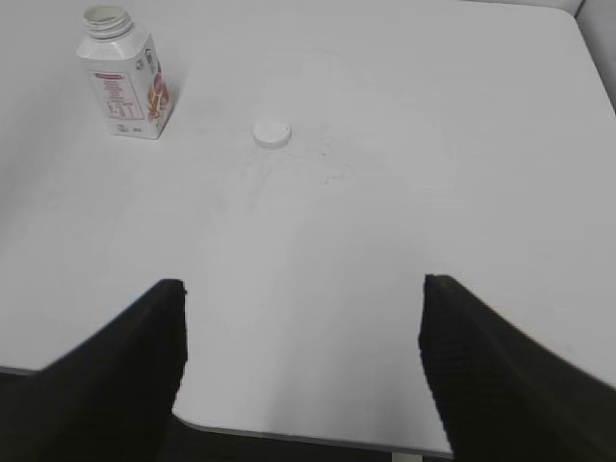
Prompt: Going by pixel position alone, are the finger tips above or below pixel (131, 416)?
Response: above

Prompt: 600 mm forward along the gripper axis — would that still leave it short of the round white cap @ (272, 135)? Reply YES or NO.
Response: NO

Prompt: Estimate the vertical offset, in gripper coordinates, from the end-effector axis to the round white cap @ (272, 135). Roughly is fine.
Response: down by 56 mm

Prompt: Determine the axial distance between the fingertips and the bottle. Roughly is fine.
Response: 339 mm

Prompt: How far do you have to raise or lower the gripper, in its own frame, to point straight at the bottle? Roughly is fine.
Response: up by 30 mm

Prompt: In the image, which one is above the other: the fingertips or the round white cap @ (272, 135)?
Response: the round white cap @ (272, 135)

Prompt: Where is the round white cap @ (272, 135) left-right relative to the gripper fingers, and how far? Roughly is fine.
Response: left by 27 mm

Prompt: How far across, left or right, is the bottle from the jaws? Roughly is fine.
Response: left by 157 mm

